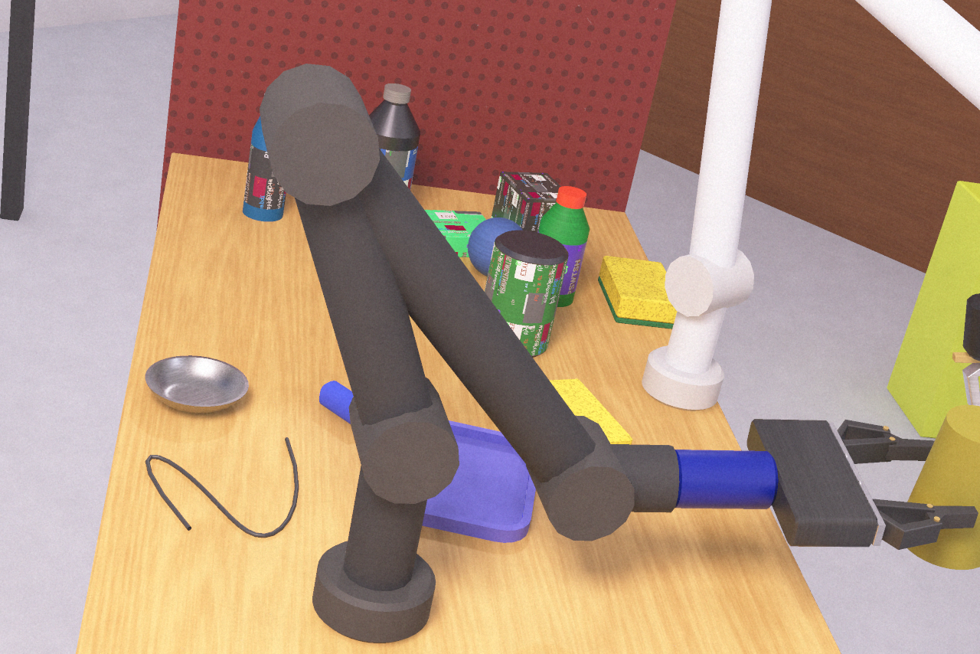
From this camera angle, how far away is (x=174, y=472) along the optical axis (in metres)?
1.232

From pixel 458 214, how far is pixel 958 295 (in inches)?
79.07

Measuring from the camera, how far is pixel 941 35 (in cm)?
122.4

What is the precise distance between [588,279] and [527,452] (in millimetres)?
661

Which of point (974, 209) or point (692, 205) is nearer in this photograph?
point (974, 209)

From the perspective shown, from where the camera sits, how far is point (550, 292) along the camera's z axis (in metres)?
1.499

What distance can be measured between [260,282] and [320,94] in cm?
68.3

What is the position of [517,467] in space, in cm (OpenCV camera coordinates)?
(2.4, 12.2, 133.2)

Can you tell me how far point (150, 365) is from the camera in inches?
54.22

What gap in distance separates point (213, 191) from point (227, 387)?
0.462 m

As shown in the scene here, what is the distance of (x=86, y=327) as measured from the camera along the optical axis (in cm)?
328.6

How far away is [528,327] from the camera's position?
1.506m

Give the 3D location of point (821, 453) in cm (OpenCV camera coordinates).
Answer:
(25.4, 9.7, 117.6)

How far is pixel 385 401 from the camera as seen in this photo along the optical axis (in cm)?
101.3

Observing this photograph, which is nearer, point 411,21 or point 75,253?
point 411,21

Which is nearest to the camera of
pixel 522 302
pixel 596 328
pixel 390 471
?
pixel 390 471

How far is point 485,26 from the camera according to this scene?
6.087ft
